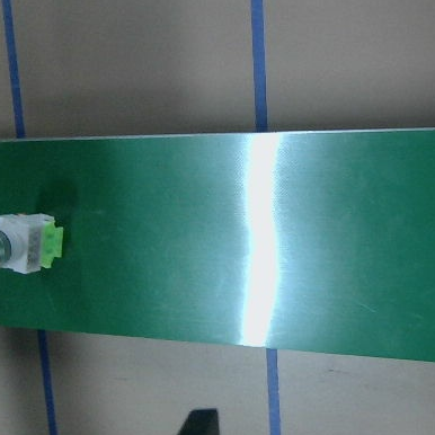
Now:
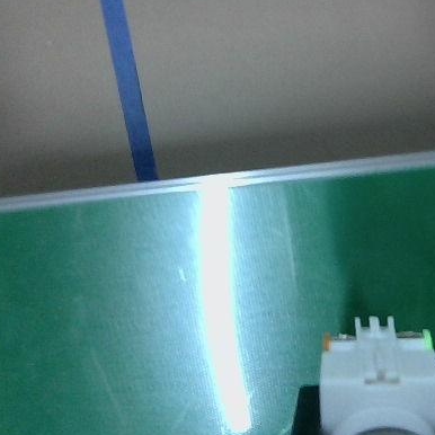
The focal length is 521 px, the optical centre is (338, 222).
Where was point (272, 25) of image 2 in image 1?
[340, 63]
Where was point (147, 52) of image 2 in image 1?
[272, 72]
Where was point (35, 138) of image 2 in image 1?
[205, 113]
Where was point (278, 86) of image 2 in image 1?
[340, 96]
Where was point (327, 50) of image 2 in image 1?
[368, 79]
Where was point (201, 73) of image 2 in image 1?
[299, 86]
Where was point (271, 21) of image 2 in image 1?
[340, 62]
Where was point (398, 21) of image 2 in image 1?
[407, 67]
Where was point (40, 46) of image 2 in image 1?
[217, 64]
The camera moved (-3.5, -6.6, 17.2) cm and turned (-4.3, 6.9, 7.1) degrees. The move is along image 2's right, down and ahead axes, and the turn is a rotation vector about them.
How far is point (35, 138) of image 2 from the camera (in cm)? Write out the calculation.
Match in image 1: (205, 113)
Lens distortion: small
Without the rotation = (205, 113) rotated by (4.3, -6.9, -7.1) degrees = (117, 89)
Shift in x = 117 - 35 = 82 px
Pixels from centre = 117 - 338 = -221 px
Depth = (focal length * move right - pixels from centre * move ahead) / shift = (521 * (-3.5) - (-221) * 17.2) / 82 = (-1823.5 - (-3801.2)) / 82 = 1977.7 / 82 = 24.1 cm
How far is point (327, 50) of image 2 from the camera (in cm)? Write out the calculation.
Match in image 1: (368, 79)
Lens distortion: small
Without the rotation = (368, 79) rotated by (4.3, -6.9, -7.1) degrees = (284, 37)
Shift in x = 284 - 327 = -43 px
Pixels from centre = 284 - 338 = -54 px
Depth = (focal length * move right - pixels from centre * move ahead) / shift = (521 * (-3.5) - (-54) * 17.2) / (-43) = (-1823.5 - (-928.8)) / (-43) = -894.7 / (-43) = 20.8 cm
